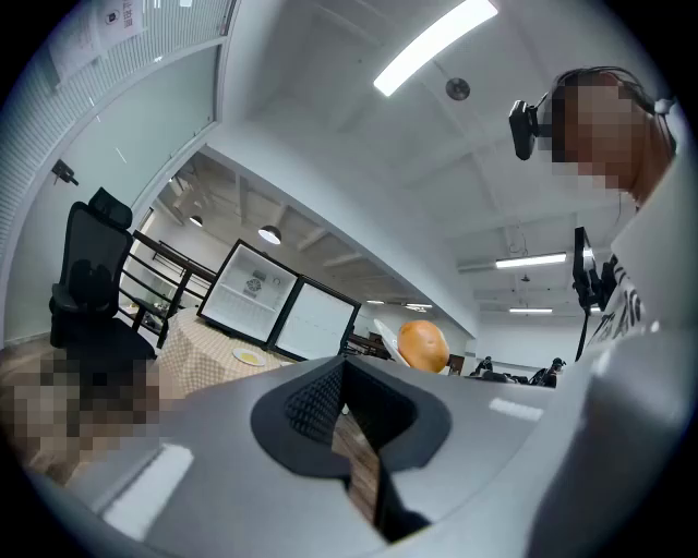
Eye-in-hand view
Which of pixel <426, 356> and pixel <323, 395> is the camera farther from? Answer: pixel <426, 356>
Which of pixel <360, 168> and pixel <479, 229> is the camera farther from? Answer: pixel <479, 229>
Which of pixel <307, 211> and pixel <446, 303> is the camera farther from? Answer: pixel <446, 303>
